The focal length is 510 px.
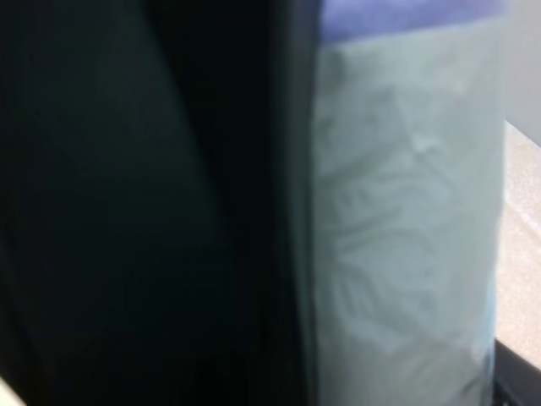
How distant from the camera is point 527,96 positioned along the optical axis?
1.473ft

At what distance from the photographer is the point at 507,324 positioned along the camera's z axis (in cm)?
37.6

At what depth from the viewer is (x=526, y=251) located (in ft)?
1.354

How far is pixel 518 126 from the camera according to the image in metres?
0.469

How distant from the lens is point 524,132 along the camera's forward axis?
46.9 cm

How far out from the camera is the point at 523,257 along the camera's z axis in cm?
40.9

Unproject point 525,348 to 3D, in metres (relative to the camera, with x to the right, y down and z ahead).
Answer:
(0.179, 0.102, 0.368)

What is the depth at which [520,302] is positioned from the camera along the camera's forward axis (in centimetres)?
38.7

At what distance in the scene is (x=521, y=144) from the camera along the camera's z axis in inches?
18.51

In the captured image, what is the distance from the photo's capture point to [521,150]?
466mm
